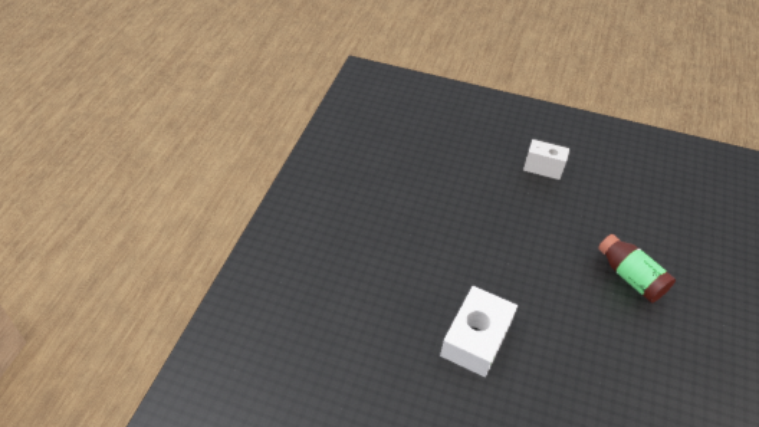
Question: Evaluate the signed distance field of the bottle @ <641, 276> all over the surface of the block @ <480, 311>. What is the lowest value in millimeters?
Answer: 178 millimeters

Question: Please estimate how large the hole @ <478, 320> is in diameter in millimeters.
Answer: 33 millimeters

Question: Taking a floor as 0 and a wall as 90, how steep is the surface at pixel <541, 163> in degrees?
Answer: 89 deg

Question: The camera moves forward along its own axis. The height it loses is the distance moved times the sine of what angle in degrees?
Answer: 49 deg

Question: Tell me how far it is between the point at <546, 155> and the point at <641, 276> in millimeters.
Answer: 253 millimeters

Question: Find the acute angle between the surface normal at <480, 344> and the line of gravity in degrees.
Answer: 0 deg

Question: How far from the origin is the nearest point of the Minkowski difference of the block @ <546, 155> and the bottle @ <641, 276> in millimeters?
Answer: 149 millimeters

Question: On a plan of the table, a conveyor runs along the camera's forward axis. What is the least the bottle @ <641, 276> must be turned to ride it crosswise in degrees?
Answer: 54 deg

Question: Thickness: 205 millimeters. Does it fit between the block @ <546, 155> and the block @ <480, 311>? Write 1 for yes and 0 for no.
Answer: 1

